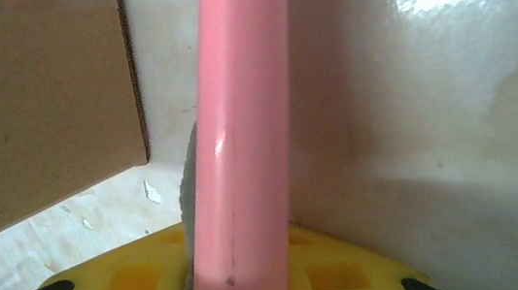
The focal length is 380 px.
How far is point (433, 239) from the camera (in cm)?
6.6
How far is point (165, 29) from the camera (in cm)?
9.6
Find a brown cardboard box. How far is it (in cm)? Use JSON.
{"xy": [30, 116], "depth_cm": 8.2}
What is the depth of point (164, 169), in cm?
11.2
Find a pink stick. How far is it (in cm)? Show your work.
Position in the image: (242, 179)
Edge pixels: (198, 92), (287, 92)
Span in the image = 287 − 198 = 89 px
Real span ≈ 1.2 cm
Depth = focal length × real span / span in the image = 380 × 1.2 / 89 = 5.1 cm
